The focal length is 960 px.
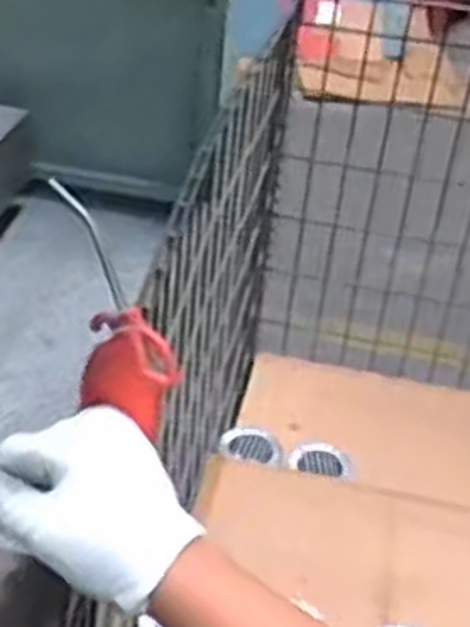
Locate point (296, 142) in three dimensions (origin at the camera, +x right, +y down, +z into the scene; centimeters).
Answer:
(9.0, -25.0, 140.7)

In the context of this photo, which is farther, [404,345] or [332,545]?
[404,345]

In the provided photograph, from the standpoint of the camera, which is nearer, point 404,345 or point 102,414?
point 102,414

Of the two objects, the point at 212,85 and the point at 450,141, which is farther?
the point at 450,141

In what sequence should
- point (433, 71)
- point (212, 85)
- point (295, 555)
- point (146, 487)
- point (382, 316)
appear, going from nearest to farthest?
point (146, 487), point (212, 85), point (295, 555), point (433, 71), point (382, 316)

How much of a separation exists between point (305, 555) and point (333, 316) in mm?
532

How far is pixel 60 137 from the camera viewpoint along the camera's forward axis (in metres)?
1.033

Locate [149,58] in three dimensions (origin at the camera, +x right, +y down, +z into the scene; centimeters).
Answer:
(-8.6, -25.6, 96.3)

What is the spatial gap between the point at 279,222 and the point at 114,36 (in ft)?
1.875

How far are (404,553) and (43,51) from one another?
0.695 metres

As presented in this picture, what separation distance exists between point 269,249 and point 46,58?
1.970 ft

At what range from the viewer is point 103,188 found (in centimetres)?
105.1

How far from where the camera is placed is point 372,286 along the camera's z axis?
1536mm

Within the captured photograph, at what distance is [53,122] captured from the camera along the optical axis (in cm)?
102.5

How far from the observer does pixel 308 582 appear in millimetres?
1092

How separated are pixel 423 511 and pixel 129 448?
0.708 m

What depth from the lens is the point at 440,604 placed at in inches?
43.92

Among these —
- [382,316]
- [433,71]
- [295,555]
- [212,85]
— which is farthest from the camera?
[382,316]

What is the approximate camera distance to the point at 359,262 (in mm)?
1516

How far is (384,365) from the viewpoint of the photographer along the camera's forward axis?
1596 millimetres

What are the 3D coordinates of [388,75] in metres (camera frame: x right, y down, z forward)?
(0.210, -0.326, 1.316)

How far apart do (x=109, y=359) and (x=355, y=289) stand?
40.13 inches

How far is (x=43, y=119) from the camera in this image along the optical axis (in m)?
1.021
